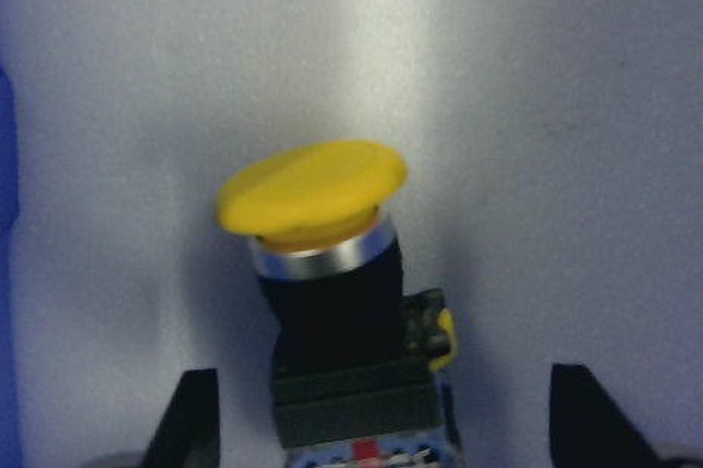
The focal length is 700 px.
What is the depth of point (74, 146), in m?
0.16
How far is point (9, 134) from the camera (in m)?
0.15
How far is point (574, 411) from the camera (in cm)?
13.7
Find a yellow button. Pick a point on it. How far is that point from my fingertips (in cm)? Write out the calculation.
Where the fingertips would meet: at (382, 397), depth ≈ 16.0 cm
Yellow button: at (308, 197), depth ≈ 13.2 cm
Ahead = object depth - fingertip depth = 13.2 - 16.0 = -2.8 cm
Right of the fingertips ≈ -1.6 cm
Down from the fingertips ≈ -4.8 cm
Total distance = sqrt(ahead^2 + right^2 + down^2) = sqrt((-2.8)^2 + (-1.6)^2 + (-4.8)^2) = 5.8 cm
